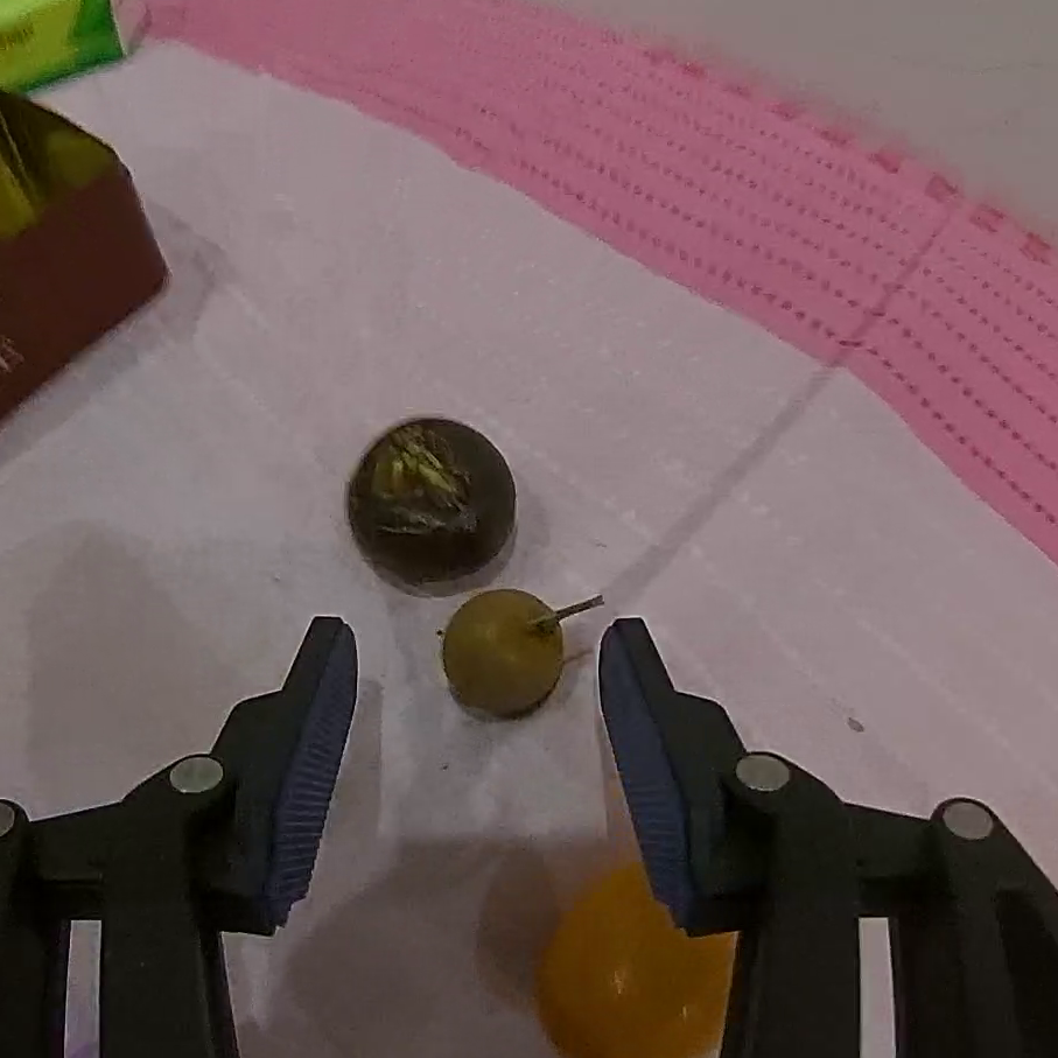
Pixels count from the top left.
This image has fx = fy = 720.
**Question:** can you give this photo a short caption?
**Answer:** gripper reaching for small round fruit

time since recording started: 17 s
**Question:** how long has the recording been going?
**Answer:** it's been going for 17 seconds.

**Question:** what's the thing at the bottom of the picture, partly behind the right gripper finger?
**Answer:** it's a round, shiny orange object that looks like a fruit.

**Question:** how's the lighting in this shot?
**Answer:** it's fairly dim, with soft shadows on the cloth.

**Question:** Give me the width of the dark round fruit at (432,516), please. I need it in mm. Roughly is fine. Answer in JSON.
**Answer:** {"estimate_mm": 36}

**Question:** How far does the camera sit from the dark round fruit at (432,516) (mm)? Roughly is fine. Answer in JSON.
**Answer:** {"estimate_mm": 145}

